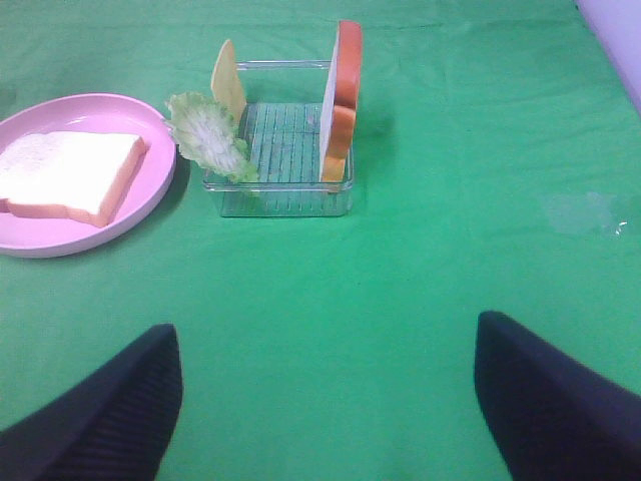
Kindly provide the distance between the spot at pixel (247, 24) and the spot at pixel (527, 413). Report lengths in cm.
67.6
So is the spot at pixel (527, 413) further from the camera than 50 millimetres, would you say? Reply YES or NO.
YES
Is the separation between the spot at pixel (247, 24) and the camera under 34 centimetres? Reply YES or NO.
NO
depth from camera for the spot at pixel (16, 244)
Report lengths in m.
0.441
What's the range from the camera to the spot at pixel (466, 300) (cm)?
39.9
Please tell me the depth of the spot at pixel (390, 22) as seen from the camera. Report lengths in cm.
67.6
